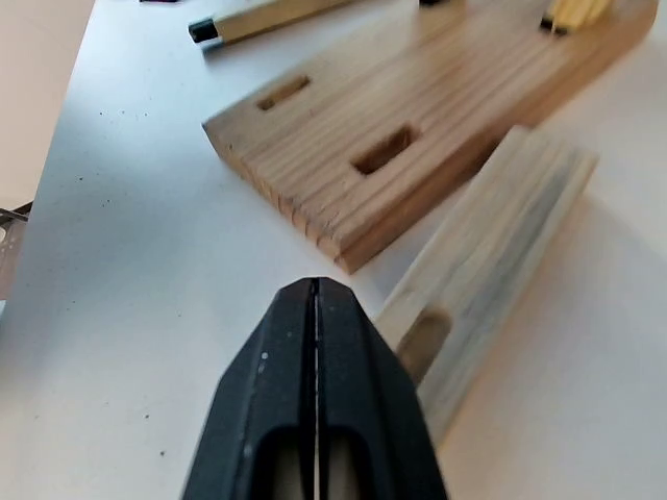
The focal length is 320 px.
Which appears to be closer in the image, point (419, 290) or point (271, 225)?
point (419, 290)

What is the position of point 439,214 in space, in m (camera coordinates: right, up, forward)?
(0.055, 0.026, 0.151)

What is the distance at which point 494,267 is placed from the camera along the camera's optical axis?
11.2 cm

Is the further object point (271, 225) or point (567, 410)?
point (271, 225)

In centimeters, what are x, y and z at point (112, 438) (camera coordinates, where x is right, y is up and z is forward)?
(-8.6, -6.9, 12.8)

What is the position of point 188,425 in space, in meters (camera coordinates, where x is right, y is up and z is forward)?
(-0.053, -0.062, 0.125)

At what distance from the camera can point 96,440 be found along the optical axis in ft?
0.42

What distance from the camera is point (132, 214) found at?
0.677 feet

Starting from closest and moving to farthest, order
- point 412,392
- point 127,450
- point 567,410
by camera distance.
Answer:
point 412,392 → point 567,410 → point 127,450

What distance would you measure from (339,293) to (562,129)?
0.526 ft

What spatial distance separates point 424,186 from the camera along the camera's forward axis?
0.14 m

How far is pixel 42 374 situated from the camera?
153 mm

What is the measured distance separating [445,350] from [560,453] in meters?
0.04

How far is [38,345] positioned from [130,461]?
0.09 meters

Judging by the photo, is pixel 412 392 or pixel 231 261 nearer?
pixel 412 392

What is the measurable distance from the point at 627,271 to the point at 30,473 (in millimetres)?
252

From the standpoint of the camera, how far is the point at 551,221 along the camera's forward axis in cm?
11.7

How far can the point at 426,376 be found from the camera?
98 mm

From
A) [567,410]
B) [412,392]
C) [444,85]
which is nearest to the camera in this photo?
[412,392]

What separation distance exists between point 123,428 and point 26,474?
0.153 ft

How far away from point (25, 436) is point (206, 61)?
321 millimetres

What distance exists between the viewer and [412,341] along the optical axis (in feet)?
0.33

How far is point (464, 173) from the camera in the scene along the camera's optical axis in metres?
0.15
